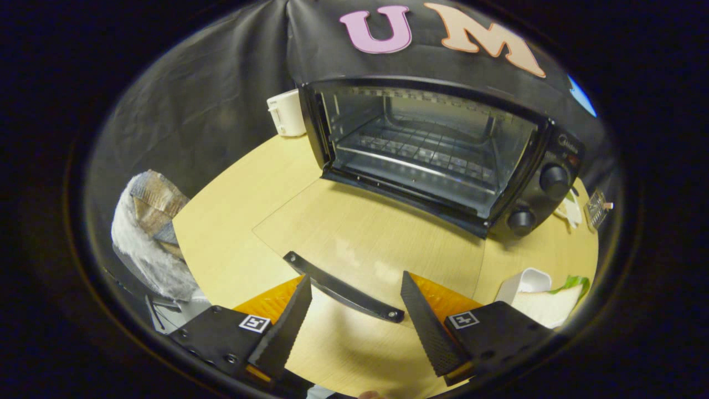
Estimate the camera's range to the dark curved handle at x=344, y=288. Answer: ~17.1 centimeters
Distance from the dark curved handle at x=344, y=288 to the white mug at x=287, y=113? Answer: ~49.5 centimeters
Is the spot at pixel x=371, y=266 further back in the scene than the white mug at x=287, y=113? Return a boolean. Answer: False
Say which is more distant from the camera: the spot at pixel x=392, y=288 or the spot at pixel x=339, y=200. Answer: The spot at pixel x=339, y=200
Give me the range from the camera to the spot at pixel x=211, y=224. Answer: ~28.6 centimeters
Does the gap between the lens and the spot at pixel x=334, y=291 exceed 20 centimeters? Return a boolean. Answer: False
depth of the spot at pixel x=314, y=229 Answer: ~25.3 centimeters
